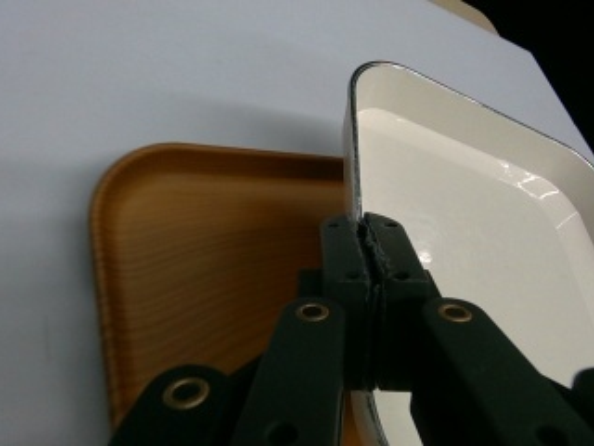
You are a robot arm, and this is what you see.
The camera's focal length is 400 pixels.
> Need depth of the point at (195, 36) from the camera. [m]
~0.215 m
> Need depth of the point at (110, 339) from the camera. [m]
~0.117 m
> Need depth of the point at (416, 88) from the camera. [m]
~0.198 m
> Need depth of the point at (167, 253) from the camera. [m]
~0.148 m
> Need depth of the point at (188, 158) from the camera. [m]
~0.161 m
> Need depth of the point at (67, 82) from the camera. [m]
~0.164 m
